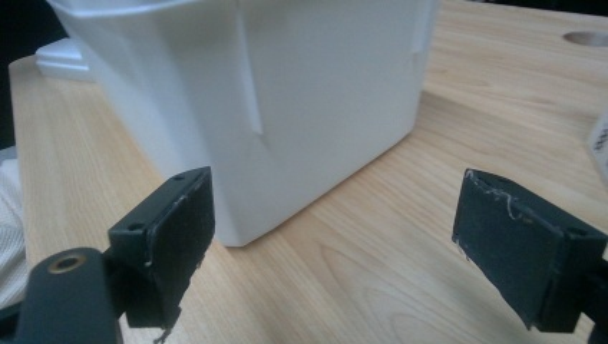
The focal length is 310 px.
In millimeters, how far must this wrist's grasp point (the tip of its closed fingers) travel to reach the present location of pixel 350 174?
81

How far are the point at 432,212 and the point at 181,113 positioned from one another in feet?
0.448

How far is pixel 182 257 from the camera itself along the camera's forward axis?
3.00 inches

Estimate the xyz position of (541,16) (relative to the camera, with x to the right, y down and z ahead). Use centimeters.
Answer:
(30.7, -20.1, 40.0)

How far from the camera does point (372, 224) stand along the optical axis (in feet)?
0.550

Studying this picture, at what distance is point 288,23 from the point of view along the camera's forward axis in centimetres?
10.9

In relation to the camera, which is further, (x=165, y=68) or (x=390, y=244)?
(x=390, y=244)

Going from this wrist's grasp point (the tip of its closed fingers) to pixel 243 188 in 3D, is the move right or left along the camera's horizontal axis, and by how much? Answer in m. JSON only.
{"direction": "left", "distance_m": 0.035}

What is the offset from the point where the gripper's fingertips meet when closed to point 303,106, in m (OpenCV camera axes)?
(-0.009, -0.034, 0.022)

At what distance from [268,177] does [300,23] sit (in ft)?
0.213

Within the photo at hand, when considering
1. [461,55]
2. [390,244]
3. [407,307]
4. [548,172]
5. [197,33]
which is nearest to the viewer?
[197,33]

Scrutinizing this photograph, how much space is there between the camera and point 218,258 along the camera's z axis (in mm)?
159

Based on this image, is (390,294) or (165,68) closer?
(165,68)

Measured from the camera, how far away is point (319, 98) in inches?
5.44

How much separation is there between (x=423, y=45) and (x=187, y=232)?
0.513 feet

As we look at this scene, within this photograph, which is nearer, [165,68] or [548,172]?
[165,68]

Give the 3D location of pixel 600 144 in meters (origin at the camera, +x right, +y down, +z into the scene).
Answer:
(0.178, -0.017, 0.186)

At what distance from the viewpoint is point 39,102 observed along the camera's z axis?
0.327 meters

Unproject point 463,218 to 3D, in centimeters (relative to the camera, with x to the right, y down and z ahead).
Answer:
(4.7, 1.4, 9.1)

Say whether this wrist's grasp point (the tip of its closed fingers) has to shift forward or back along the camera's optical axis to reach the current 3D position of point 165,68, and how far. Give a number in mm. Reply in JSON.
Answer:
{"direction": "back", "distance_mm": 21}

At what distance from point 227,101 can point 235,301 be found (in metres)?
0.090

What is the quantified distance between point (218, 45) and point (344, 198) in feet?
0.379

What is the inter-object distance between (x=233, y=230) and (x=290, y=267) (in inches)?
1.32

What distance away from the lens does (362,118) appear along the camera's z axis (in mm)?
169

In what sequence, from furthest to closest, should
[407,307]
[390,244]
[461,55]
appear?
[461,55] → [390,244] → [407,307]

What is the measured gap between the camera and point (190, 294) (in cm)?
14.5

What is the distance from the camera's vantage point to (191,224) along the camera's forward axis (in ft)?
0.265
